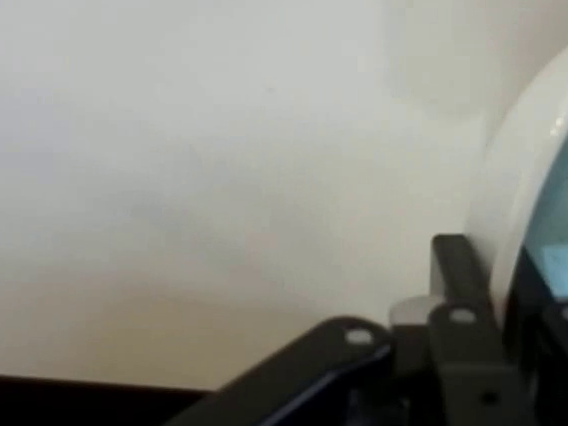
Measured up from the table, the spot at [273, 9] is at 0.0 centimeters.
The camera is 14.0 centimeters above the table.
